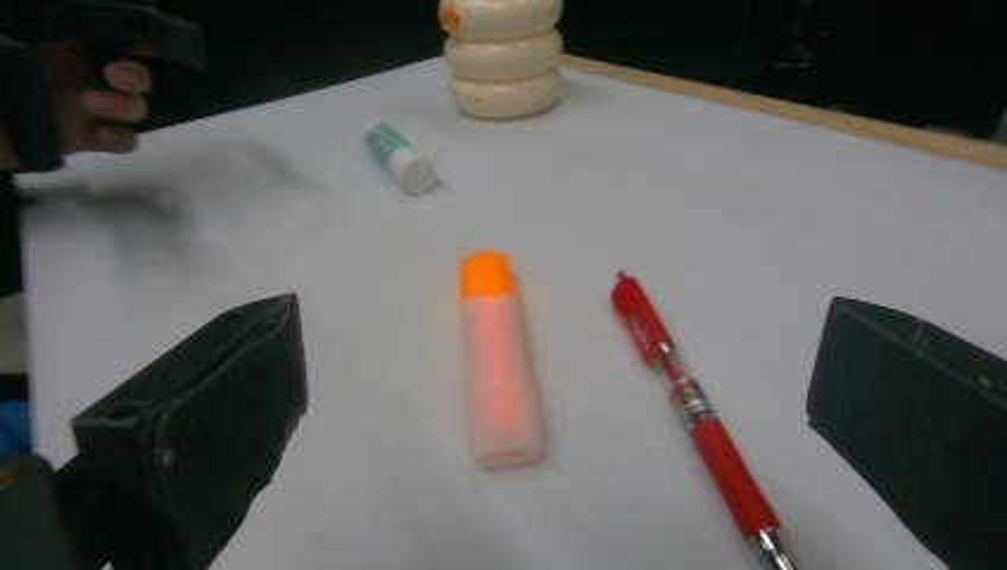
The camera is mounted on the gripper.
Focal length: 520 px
The camera is separated from the red pen at (x=689, y=412) by 185 mm.
To grasp the orange-capped highlighter at (x=499, y=357), the gripper must open about 27 mm.
